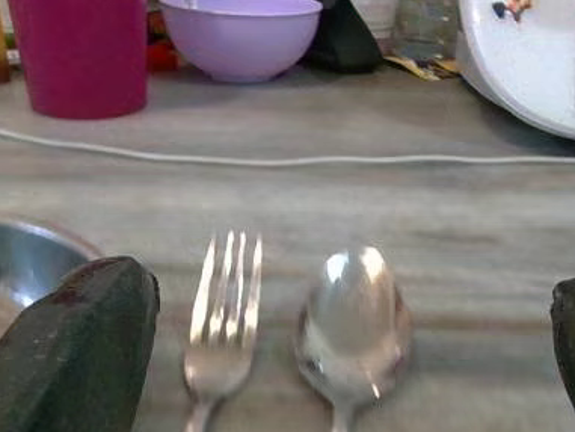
- Please tell me the depth of the surface at (384, 277) as seen from the camera. Use a full sentence.
- The camera's distance to the surface at (384, 277) comes out to 232 mm.
- Let me know the depth of the surface at (332, 381). Use a full sentence.
- Seen from the camera, the surface at (332, 381) lies at a depth of 192 mm.
- I need to know which of the surface at (132, 361) and the surface at (236, 385) is farther from the camera. Use a full sentence.
- Of the surface at (132, 361) and the surface at (236, 385), the one sitting further away is the surface at (236, 385).
